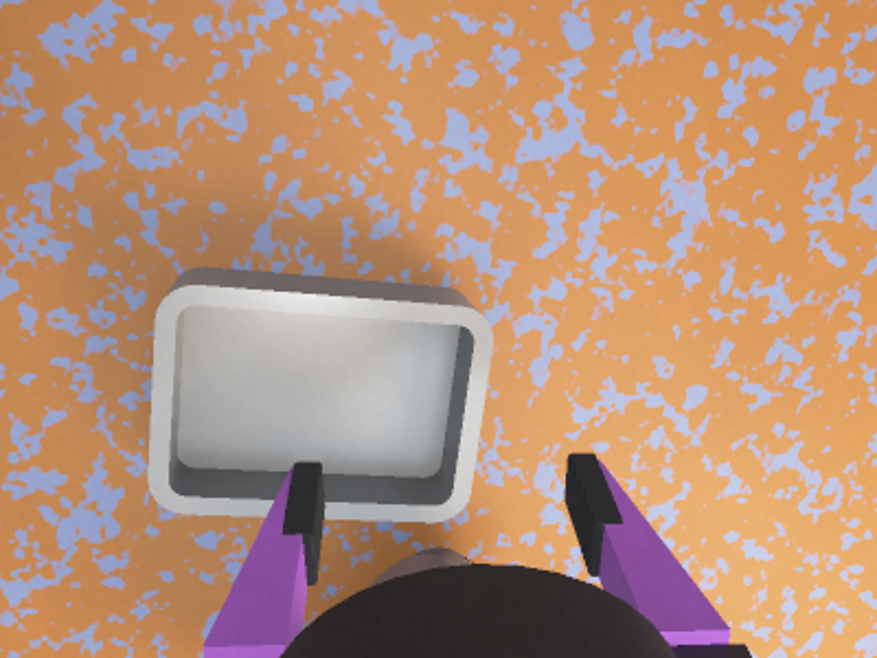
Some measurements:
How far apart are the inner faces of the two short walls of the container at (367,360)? 8.1 centimetres
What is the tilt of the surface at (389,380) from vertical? 90°
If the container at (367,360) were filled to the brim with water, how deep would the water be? 1.8 centimetres
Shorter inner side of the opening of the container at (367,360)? 5.5 centimetres
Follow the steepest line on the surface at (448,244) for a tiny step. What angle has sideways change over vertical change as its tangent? 90°
